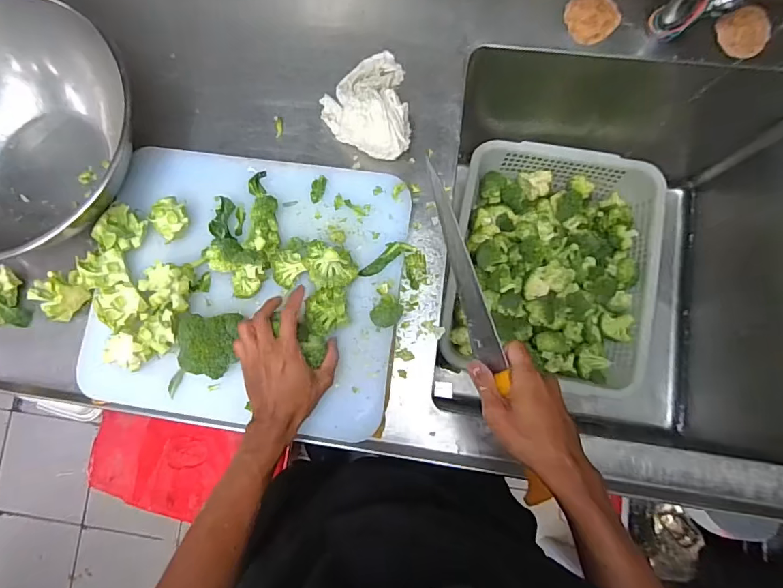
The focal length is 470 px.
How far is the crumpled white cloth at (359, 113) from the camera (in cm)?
63.2
